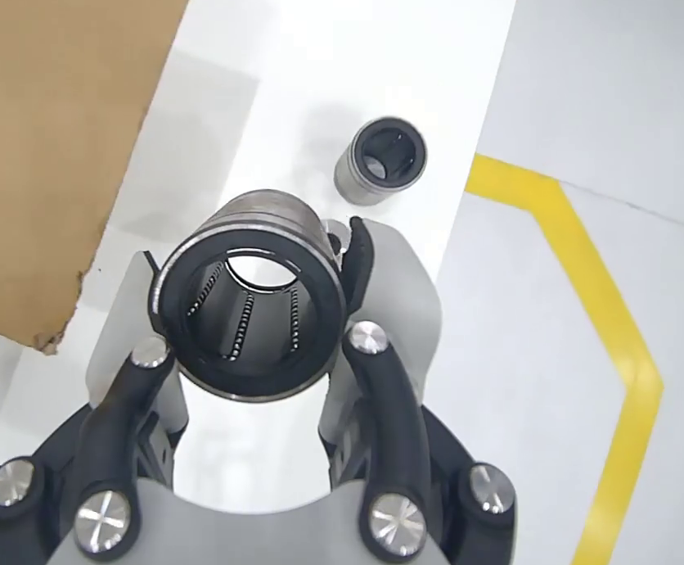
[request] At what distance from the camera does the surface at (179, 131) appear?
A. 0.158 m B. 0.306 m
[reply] B
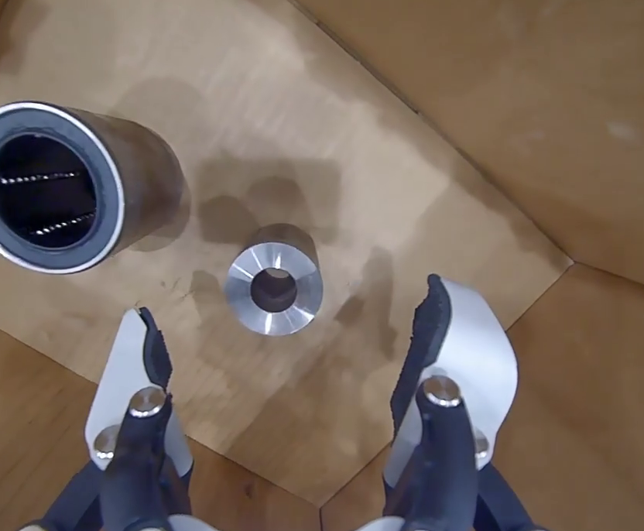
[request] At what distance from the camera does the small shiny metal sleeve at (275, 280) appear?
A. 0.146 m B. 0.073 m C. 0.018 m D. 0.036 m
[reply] A
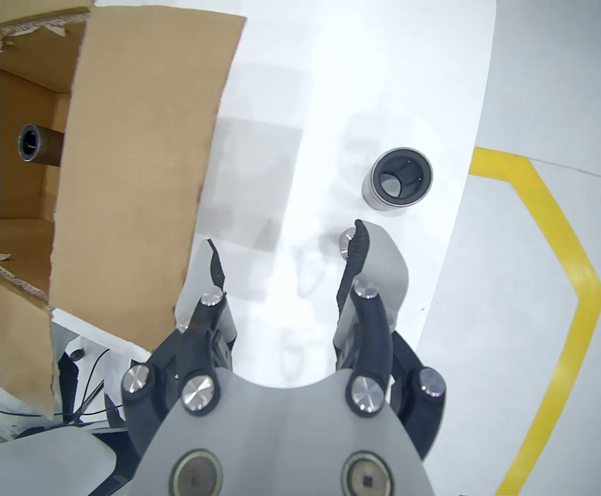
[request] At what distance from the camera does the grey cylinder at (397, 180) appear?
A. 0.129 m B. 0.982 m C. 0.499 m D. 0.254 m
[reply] D
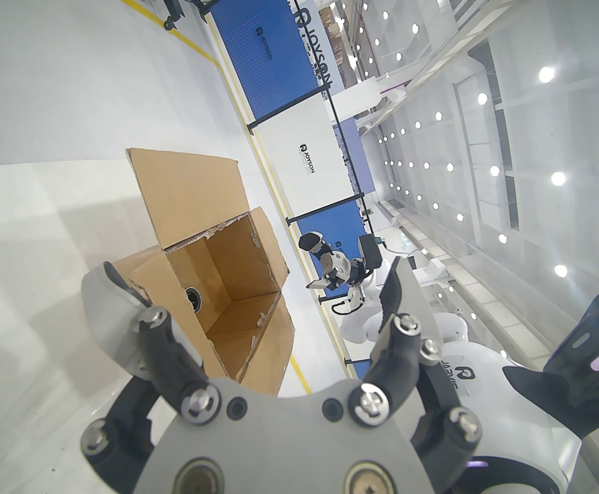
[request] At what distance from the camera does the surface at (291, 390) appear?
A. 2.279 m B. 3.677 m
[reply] A
